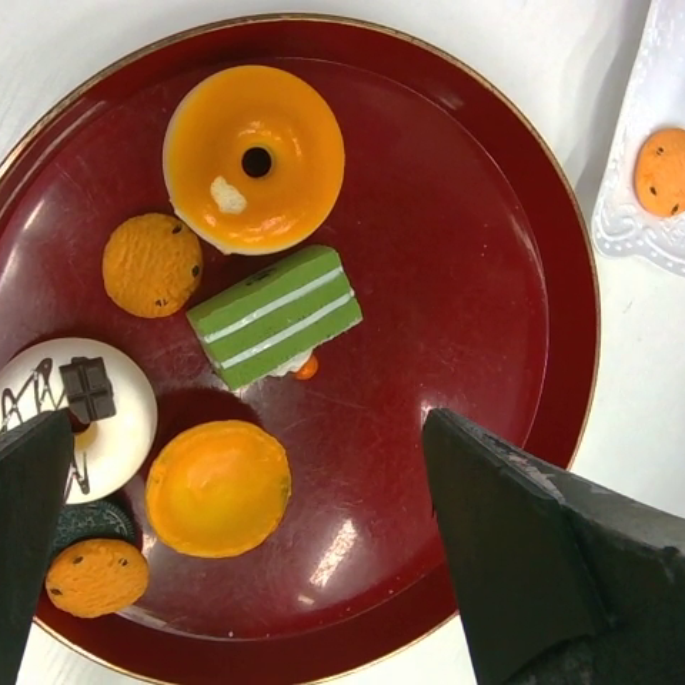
Tell which is farther away: the green striped cake at (283, 310) or the red tray at (455, 234). Answer: The red tray.
The green striped cake at (283, 310), length end to end? Roughly is fine. Answer: About 65mm.
Hey, how wide's the orange donut at (254, 143)? Roughly is fine. Answer: About 69mm.
So how far away from us is the small chip cookie at (670, 153) in this picture? Roughly is fine. Answer: About 306mm.
Give me the width of the green striped cake at (283, 310), please. Roughly is fine. Answer: About 41mm.
Give the 3D distance separating the orange donut at (254, 143) and the red tray at (455, 234). Roughly is fine. Answer: About 117mm.
